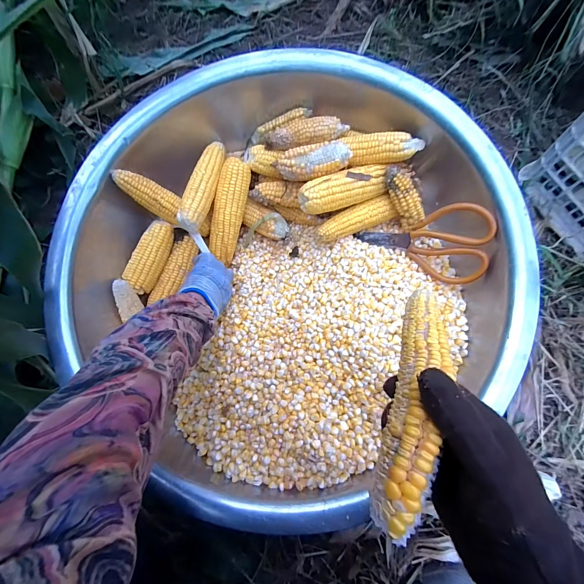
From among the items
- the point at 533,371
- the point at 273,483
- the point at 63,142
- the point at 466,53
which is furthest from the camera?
the point at 466,53

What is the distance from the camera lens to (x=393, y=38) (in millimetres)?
701

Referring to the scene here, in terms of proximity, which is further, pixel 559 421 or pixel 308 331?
pixel 559 421

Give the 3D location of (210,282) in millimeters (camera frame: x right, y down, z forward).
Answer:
(-120, -14, 431)

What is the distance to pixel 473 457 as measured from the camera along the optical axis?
0.151 meters

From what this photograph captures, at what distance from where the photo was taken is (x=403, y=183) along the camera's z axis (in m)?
0.447

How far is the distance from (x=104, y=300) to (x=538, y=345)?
72.0 cm

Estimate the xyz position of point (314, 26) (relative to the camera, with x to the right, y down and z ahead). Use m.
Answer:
(0.060, -0.700, 0.771)

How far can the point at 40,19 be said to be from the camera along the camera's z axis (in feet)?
1.836

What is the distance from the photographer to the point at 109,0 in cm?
89.4

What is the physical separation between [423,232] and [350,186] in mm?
131

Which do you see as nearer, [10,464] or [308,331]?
[10,464]

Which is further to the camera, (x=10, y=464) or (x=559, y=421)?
(x=559, y=421)

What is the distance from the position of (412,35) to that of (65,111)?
842 millimetres

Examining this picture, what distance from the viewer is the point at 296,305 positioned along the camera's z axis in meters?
0.451

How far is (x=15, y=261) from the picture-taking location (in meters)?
0.357

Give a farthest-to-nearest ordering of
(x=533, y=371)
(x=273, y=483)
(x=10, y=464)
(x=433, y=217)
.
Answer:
(x=533, y=371) > (x=433, y=217) > (x=273, y=483) > (x=10, y=464)

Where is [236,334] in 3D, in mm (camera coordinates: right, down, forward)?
(-84, 65, 444)

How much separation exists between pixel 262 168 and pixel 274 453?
454 millimetres

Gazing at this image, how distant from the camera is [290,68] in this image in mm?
450

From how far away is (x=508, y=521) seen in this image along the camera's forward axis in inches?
5.61

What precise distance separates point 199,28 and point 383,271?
0.901 m

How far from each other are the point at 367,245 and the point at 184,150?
0.367 meters
